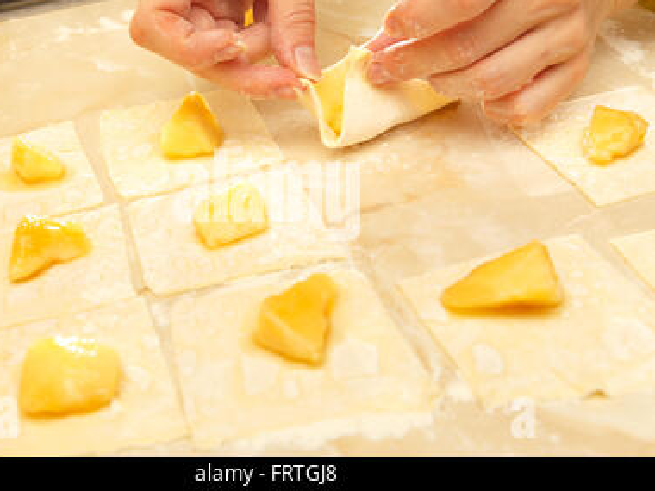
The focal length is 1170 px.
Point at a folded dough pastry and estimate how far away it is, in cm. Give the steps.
Location: (364, 102)
Edges: (302, 102), (452, 100)
Apparent span = sqrt((452 - 302)^2 + (102 - 100)^2) = 150 px
True span ≈ 7.6 cm
Distance = focal length * true span / apparent span = 1170 * 7.6 / 150 = 59.3 cm
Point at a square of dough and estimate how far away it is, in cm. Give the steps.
Location: (292, 386)
Edges: (174, 355), (430, 379)
Apparent span = sqrt((430 - 174)^2 + (379 - 355)^2) = 257 px
True span ≈ 10.5 cm
Distance = focal length * true span / apparent span = 1170 * 10.5 / 257 = 47.8 cm
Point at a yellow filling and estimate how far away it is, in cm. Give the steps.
Location: (509, 283)
Edges: (442, 298), (554, 271)
Apparent span = sqrt((554 - 442)^2 + (298 - 271)^2) = 115 px
True span ≈ 4.8 cm
Distance = focal length * true span / apparent span = 1170 * 4.8 / 115 = 48.8 cm
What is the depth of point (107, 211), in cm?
56.9
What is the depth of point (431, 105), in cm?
61.1
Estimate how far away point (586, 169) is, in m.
0.563
